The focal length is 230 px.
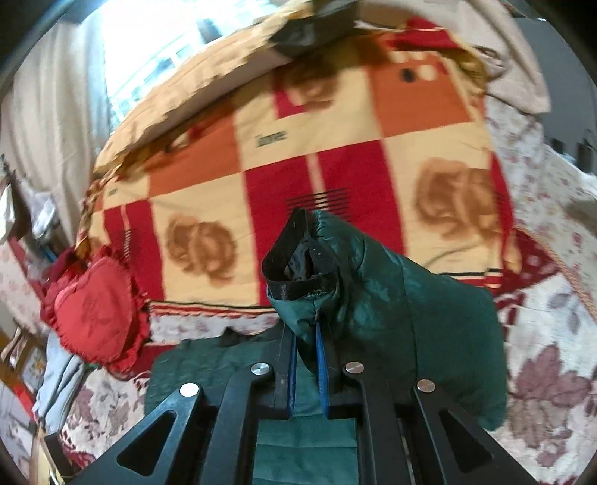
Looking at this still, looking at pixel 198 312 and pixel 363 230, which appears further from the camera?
pixel 198 312

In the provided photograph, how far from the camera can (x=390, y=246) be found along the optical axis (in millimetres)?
369

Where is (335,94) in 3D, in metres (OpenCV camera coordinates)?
(0.062, -0.304, 0.326)

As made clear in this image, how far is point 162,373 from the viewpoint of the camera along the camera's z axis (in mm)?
372

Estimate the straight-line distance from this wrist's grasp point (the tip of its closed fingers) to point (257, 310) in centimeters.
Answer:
32.6

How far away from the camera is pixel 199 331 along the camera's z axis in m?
0.51

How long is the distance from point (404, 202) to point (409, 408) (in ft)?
1.18

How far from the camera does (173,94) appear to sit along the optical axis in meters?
0.31

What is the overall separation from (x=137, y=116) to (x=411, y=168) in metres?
0.57

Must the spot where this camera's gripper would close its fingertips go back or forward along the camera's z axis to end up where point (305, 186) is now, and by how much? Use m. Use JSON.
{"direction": "forward", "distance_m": 0.264}

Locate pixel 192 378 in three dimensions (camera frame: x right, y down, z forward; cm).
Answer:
(-19.1, 20.1, 34.1)

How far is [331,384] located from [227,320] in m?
0.45

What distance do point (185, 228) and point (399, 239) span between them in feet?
1.44

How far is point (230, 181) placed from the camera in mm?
414

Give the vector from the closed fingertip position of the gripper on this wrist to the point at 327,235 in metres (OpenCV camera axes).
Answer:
(0.015, -0.054, 0.007)

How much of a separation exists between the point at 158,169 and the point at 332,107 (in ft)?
1.32

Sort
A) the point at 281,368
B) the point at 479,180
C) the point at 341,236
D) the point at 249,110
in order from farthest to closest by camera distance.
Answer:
1. the point at 249,110
2. the point at 479,180
3. the point at 341,236
4. the point at 281,368

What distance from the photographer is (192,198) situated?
43.9 cm

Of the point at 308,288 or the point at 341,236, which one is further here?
the point at 341,236

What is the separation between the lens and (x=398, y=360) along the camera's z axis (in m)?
0.11

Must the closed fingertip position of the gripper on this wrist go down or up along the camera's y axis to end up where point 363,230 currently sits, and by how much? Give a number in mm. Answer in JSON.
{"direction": "up", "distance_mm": 96}

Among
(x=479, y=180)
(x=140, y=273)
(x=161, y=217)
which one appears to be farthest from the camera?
(x=140, y=273)

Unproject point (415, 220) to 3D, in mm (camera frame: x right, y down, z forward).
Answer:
(193, -75, 349)

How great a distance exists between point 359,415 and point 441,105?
453 mm

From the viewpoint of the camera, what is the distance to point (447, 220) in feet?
1.06

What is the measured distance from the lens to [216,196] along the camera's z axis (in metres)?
0.43

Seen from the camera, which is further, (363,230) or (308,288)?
(363,230)
